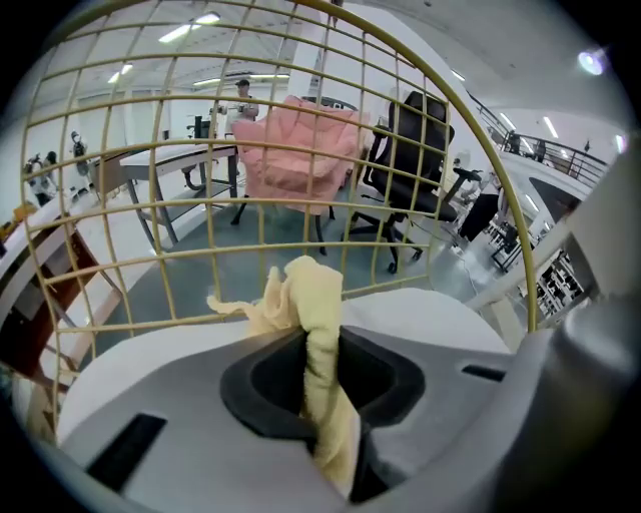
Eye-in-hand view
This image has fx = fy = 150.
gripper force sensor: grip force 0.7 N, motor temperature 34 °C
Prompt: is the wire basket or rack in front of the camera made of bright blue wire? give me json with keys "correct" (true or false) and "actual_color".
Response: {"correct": false, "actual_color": "gold"}

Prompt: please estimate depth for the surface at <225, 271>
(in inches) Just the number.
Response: 25.9

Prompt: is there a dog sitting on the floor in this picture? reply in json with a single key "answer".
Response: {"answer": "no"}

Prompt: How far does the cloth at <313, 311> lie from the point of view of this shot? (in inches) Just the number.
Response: 3.7

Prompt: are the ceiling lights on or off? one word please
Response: on

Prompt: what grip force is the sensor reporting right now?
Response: the grip force is 0.7 N.

